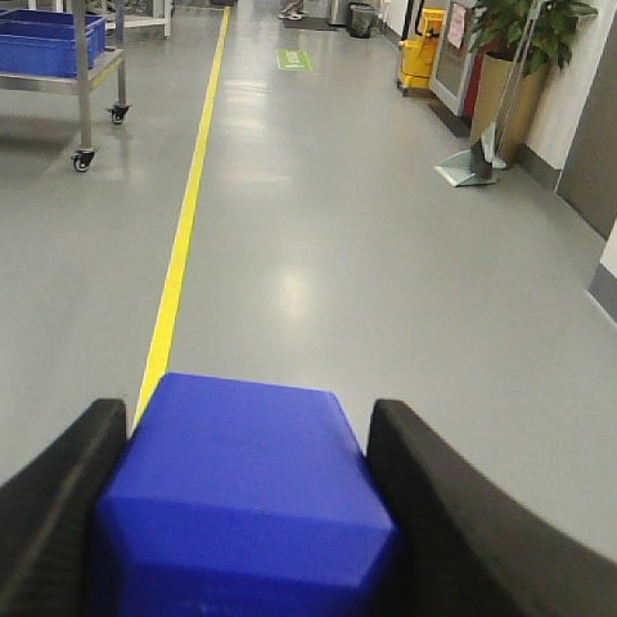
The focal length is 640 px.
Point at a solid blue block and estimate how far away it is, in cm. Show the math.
Location: (239, 508)
Endpoints: (102, 495), (377, 495)
Size in the image = 377 − 102 = 275 px
Real size ≈ 4.9 cm
Distance = focal length × real size / size in the image = 640 × 4.9 / 275 = 11.4 cm
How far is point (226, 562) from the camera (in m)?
0.094
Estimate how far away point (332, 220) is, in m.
2.601
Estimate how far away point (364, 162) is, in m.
3.217
